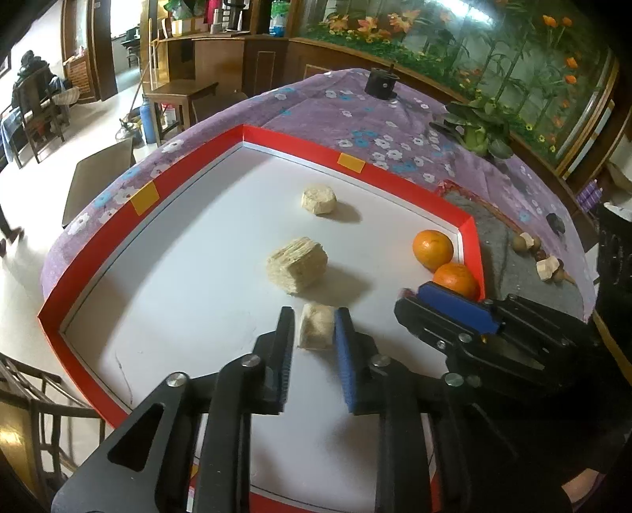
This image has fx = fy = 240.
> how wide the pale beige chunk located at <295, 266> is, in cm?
3.5
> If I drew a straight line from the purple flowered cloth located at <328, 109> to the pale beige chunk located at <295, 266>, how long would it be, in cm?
32.1
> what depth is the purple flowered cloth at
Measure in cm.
33.7
